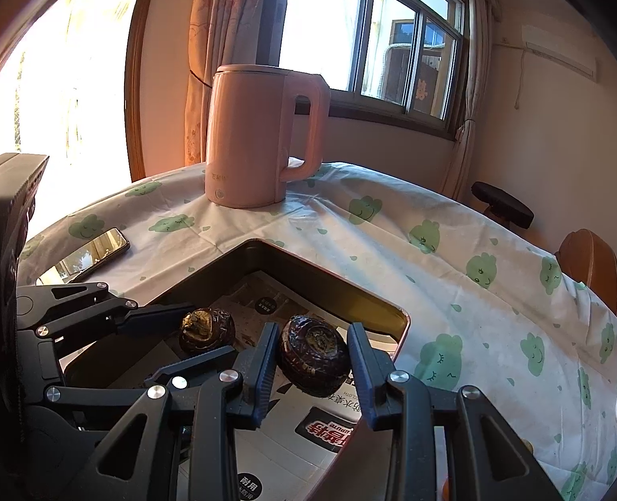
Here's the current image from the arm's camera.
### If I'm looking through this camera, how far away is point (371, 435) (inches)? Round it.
Roughly 5 inches

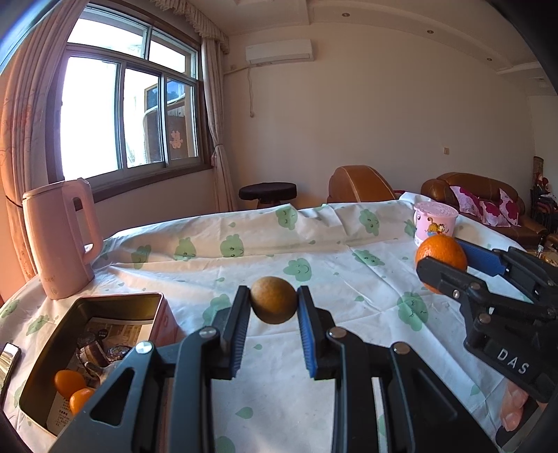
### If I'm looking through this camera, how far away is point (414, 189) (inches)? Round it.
Roughly 85 inches

